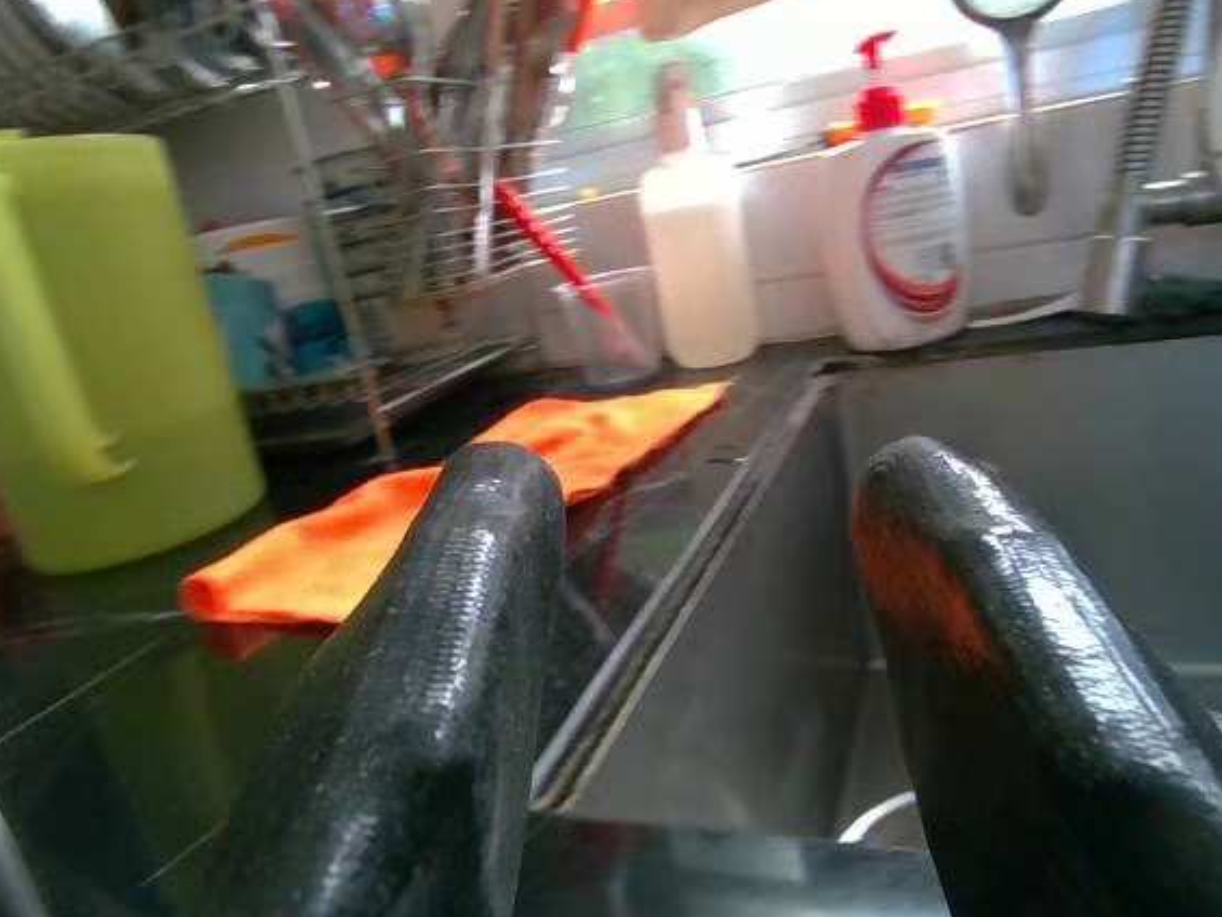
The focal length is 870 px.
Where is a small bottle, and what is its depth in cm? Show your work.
Pixel: (691, 189)
Opposite edges: (675, 63), (709, 366)
Span in pixels = √((709 − 675)² + (366 − 63)²) = 305 px
Real span ≈ 19.9 cm
Depth = focal length × real span / span in pixels = 870 × 19.9 / 305 = 56.8 cm
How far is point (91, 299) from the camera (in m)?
0.412
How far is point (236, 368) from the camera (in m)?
0.562
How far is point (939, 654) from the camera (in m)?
0.077
